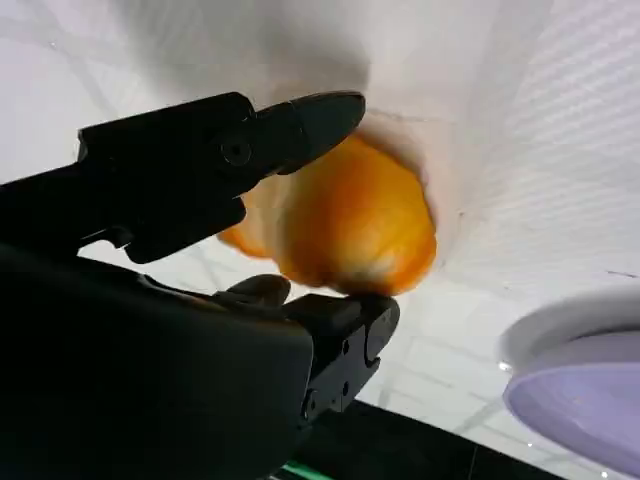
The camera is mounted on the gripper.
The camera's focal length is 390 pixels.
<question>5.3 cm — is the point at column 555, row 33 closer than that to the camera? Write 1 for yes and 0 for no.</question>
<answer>0</answer>
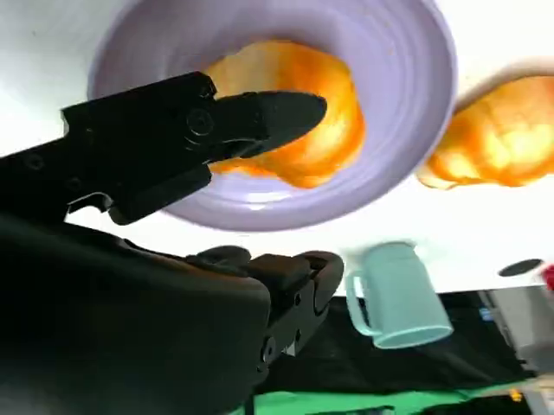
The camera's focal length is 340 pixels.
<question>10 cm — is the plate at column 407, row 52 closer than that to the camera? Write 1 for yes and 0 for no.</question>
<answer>0</answer>
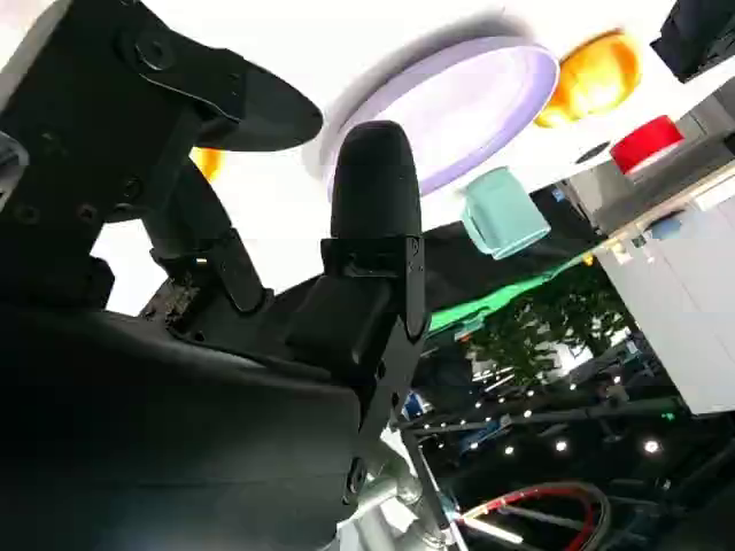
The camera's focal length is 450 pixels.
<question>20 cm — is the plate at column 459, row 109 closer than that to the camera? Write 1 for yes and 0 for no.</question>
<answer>0</answer>
